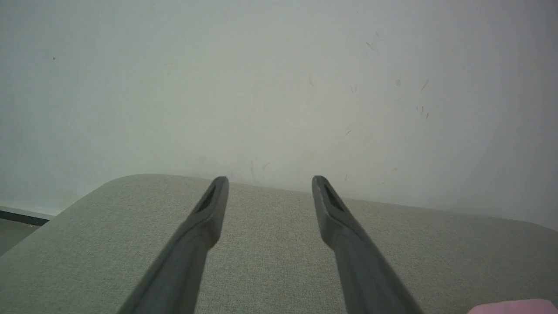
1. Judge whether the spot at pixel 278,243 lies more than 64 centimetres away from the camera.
no
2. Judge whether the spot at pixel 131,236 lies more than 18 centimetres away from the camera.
yes
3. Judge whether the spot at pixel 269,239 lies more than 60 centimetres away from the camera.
no
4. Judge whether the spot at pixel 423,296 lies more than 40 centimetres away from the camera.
no
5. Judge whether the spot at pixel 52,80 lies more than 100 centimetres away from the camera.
no
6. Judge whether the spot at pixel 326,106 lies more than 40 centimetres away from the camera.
yes
